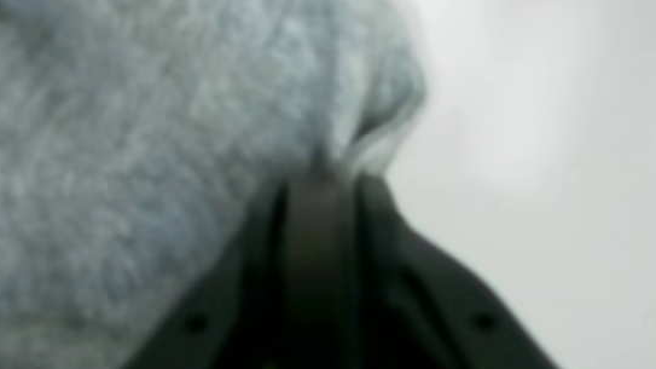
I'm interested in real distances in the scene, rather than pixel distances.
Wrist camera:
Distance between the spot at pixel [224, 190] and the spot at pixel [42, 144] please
Around 34mm.
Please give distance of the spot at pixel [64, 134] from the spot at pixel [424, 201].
Approximately 63mm.
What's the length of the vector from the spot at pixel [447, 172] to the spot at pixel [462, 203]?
roughly 6mm
